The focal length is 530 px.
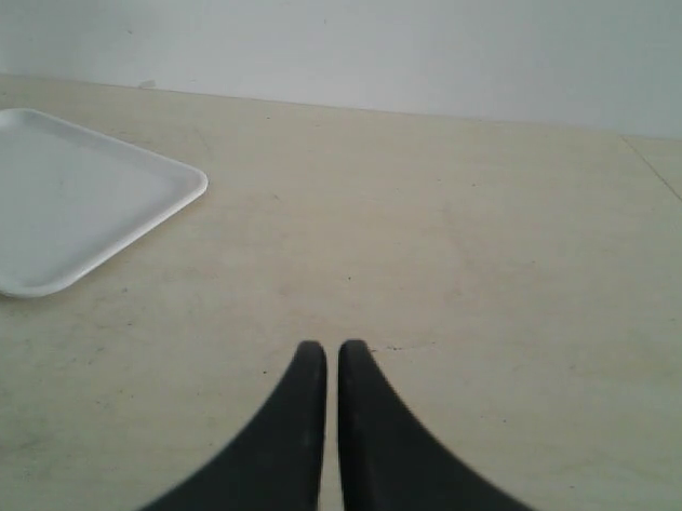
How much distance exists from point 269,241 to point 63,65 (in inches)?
16.41

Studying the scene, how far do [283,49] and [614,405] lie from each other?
500 mm

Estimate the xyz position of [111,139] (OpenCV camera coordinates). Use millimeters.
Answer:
(-230, -116, 534)

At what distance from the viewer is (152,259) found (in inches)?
15.63

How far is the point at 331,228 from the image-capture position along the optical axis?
44.9 cm

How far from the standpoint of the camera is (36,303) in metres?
0.35

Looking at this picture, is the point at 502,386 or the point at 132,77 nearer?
the point at 502,386

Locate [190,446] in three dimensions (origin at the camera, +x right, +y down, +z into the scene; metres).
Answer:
(-0.077, 0.098, 0.279)

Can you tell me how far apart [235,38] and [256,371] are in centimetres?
44.0

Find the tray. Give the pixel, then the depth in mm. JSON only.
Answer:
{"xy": [71, 204], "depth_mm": 445}

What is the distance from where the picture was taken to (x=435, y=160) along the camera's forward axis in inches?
22.51

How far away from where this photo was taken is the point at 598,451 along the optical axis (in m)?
0.30

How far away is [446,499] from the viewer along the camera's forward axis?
0.06 meters

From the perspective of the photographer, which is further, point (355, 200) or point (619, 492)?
point (355, 200)

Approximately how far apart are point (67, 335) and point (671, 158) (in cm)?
65.0

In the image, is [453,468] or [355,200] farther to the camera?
[355,200]

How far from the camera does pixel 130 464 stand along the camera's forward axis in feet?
0.88

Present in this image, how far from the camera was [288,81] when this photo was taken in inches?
25.43
